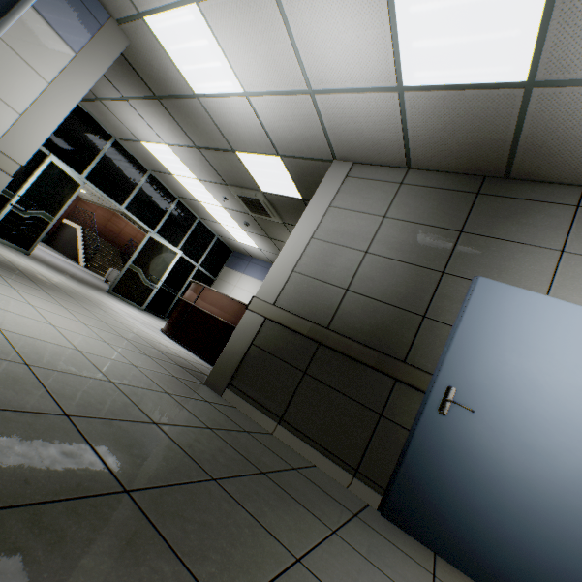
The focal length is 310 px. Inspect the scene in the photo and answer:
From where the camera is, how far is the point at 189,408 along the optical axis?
235 centimetres

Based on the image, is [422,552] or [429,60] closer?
[422,552]

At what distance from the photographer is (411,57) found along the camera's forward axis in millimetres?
2552

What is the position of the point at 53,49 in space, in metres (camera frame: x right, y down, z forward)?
(-2.72, -2.76, 3.59)

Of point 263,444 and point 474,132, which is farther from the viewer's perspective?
point 474,132

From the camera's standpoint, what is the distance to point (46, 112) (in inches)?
145

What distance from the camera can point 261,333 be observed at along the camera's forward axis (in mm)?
3510

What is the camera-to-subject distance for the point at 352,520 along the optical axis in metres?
1.90

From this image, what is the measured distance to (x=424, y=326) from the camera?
9.31 ft

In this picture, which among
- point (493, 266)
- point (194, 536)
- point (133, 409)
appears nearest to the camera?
point (194, 536)

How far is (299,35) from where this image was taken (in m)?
2.87

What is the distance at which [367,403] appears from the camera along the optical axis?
276 cm

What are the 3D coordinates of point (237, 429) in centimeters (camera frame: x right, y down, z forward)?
(-42, 111, 249)

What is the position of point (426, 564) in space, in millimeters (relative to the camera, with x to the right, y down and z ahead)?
(820, 1649, 1864)

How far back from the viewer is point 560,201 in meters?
2.83

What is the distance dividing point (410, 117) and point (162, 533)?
3.59 metres

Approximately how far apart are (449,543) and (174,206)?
927 cm

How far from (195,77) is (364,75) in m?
2.44

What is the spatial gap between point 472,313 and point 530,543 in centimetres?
152

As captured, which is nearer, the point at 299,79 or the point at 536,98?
the point at 536,98

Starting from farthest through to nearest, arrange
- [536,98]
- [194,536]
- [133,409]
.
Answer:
[536,98] → [133,409] → [194,536]

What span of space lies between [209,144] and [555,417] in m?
5.81

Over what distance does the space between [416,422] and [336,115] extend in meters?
3.23
